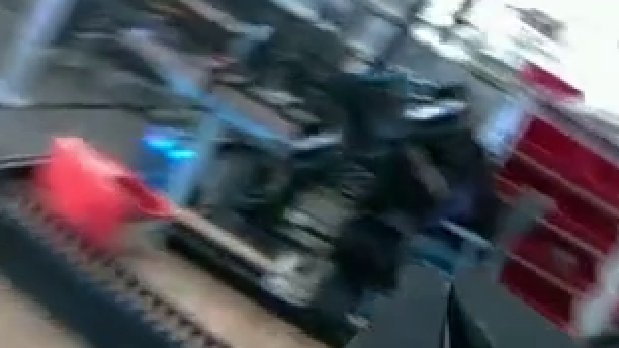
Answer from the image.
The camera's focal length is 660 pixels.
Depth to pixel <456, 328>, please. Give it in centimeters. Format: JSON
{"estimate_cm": 8.7}
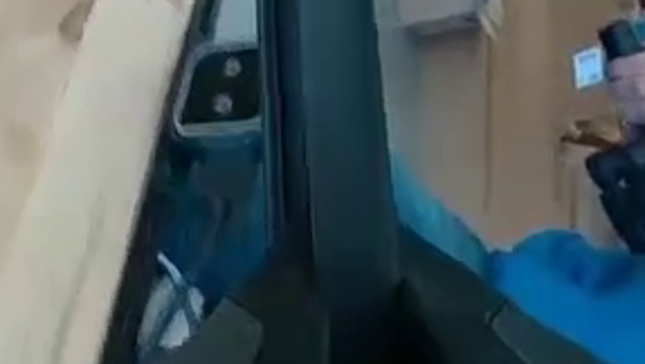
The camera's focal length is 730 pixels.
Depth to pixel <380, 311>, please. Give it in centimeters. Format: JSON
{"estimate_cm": 8.1}
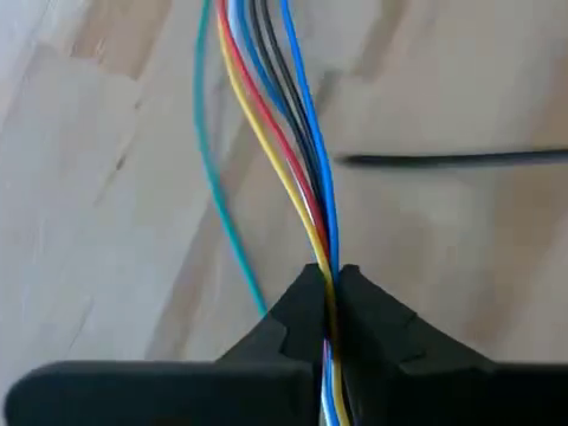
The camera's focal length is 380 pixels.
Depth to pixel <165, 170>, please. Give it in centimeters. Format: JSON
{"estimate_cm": 15.2}
